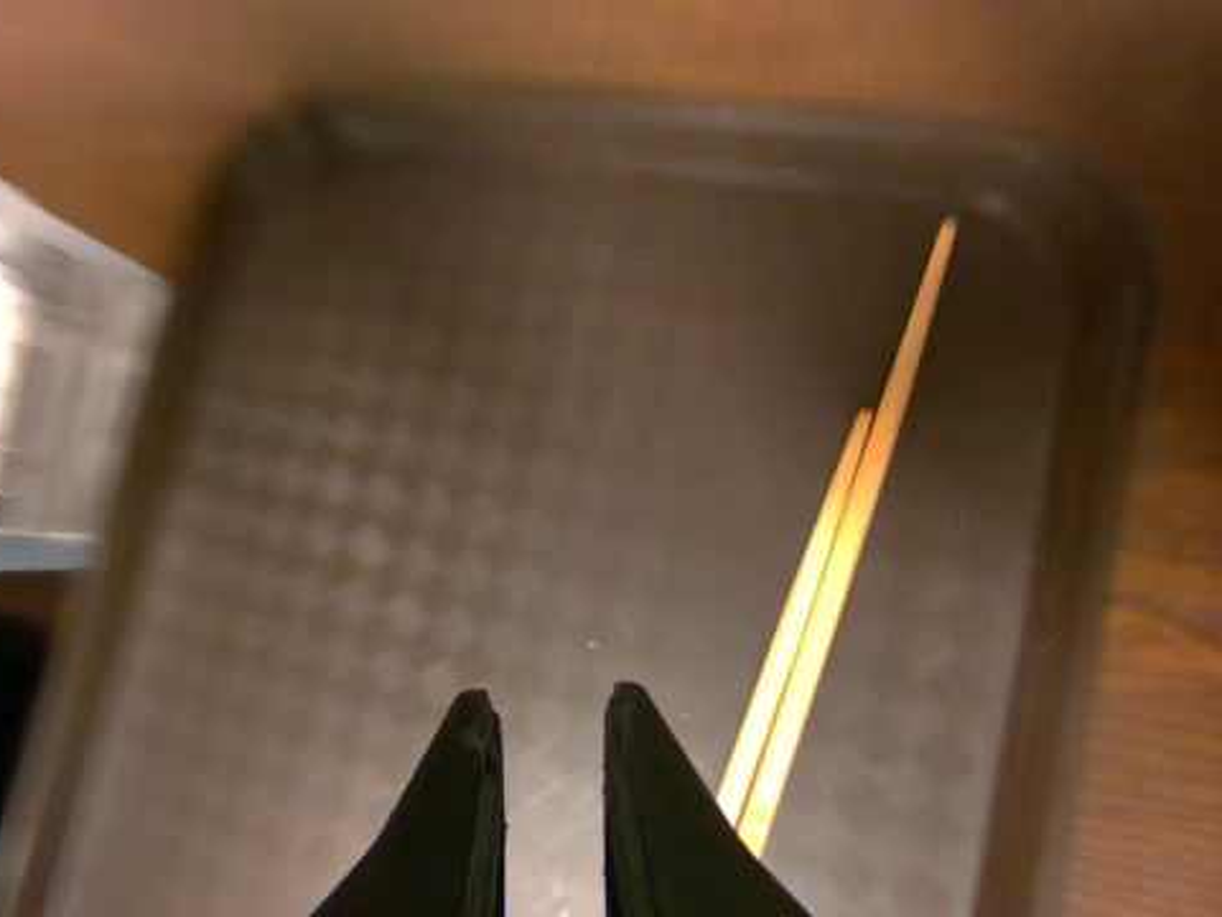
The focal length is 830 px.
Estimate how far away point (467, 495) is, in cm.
26.1
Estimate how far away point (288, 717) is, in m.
0.264
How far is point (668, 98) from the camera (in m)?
0.257
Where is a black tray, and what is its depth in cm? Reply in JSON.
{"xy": [540, 317], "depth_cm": 26.4}
